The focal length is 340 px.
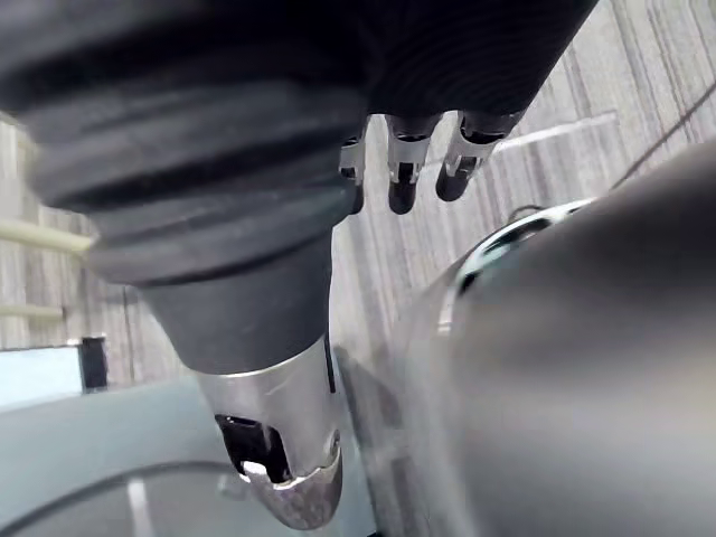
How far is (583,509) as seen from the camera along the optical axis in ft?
0.295

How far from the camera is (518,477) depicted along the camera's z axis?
0.343 ft

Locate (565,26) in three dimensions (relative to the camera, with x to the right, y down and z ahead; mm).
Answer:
(42, -50, 65)

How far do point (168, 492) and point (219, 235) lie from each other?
246 millimetres

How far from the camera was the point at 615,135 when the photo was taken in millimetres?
498

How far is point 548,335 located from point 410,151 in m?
0.093

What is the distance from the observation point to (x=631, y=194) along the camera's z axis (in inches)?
2.88

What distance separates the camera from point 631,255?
0.089 meters

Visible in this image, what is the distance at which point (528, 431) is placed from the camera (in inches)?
3.98

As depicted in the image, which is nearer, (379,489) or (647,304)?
(647,304)

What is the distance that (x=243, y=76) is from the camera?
4.2cm

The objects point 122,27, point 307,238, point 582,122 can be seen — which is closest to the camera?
point 122,27

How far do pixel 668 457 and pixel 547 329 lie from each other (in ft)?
0.129

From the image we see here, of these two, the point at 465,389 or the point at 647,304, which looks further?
the point at 465,389

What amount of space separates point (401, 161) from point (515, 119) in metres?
0.057

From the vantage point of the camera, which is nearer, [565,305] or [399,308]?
[565,305]

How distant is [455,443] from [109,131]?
13.9 cm

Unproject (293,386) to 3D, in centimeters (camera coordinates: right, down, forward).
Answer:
(-1.1, 2.0, 6.4)

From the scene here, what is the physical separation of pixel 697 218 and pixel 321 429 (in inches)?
3.88

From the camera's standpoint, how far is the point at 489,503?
0.383ft

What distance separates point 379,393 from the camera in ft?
1.846

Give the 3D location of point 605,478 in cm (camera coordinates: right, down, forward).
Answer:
(6.6, 5.0, 8.6)

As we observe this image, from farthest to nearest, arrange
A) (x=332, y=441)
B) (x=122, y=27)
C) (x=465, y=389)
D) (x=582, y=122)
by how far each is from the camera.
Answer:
(x=582, y=122) → (x=465, y=389) → (x=332, y=441) → (x=122, y=27)
